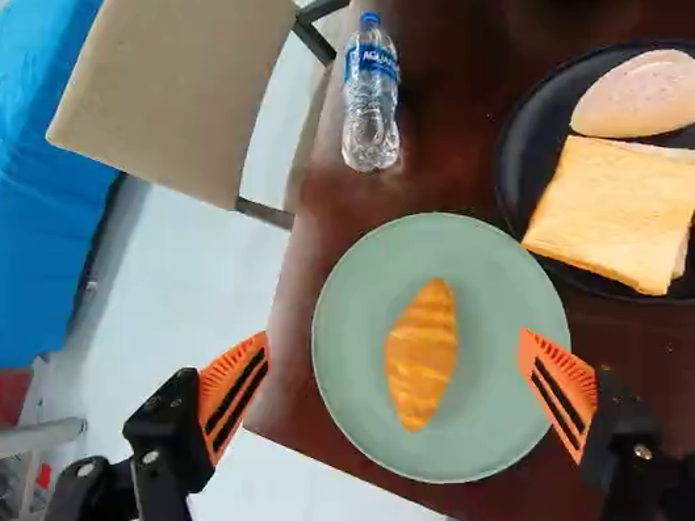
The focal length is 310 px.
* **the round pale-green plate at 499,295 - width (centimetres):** 25.6
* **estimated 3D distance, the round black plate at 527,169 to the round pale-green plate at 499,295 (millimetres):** 135
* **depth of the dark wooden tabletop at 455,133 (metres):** 0.365
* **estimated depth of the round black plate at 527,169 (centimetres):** 32.4
